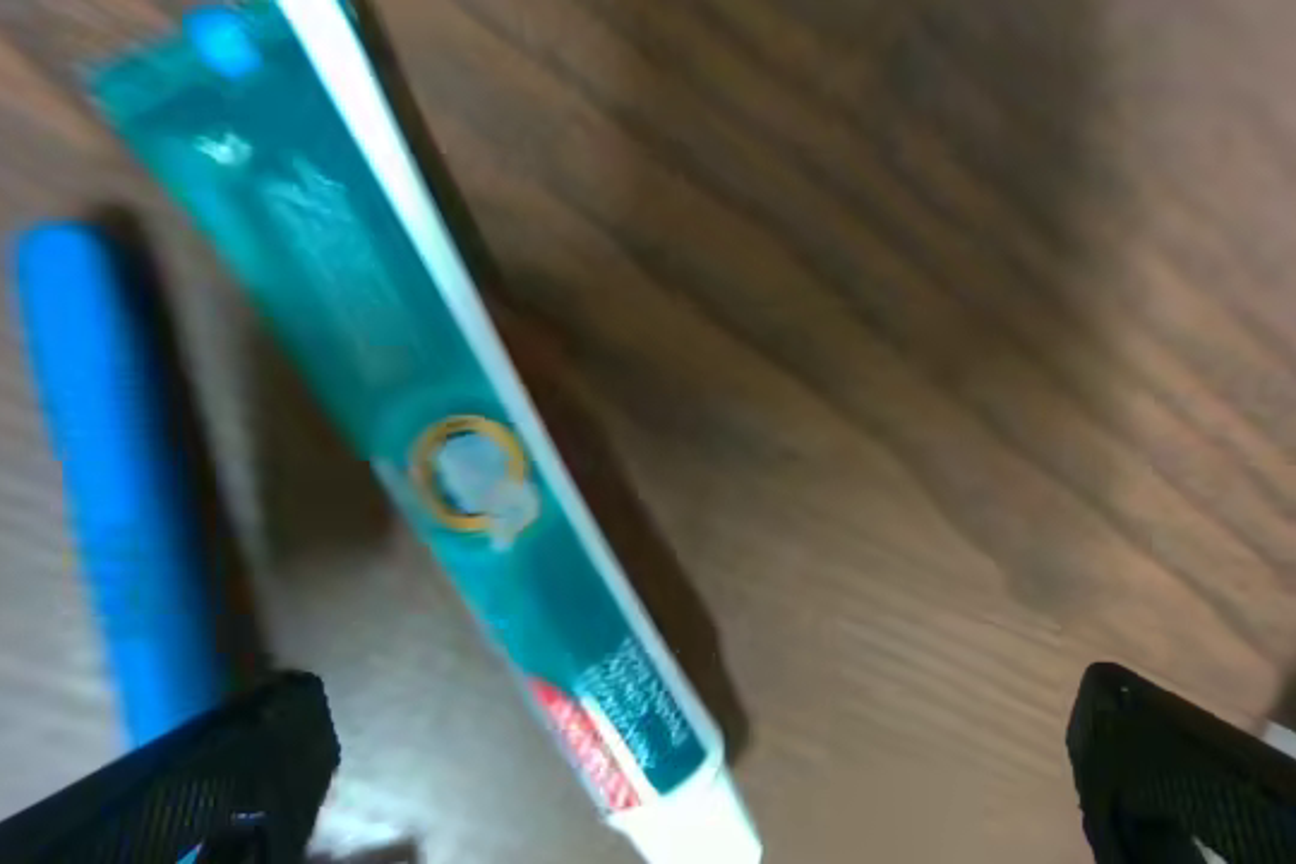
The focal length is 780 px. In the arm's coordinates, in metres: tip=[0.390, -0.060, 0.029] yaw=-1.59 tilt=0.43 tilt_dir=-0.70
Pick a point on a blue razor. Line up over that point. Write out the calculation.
Blue razor: pixel (114, 478)
Going straight down, the gripper lands at: (638, 648)
Offset right in the image ≈ -0.068 m
Offset up in the image ≈ 0.027 m
Image right, in the arm's axes = (cos(yaw), sin(yaw)) = (cos(-1.59), sin(-1.59)) = (-0.019, -1.000)
Image up, in the arm's axes = (-sin(yaw), cos(yaw)) = (1.000, -0.019)
Move = offset right · image right + offset up · image up = -0.068 · (-0.019, -1.000) + 0.027 · (1.000, -0.019) = (0.028, 0.067) m
Target = tip + move = (0.390, -0.060) + (0.028, 0.067) = (0.418, 0.007) m
Length of the move = √(0.028² + 0.067²) = 0.073 m
Lined up already (within 0.02 m)? 0.073 ≥ 0.02, so no
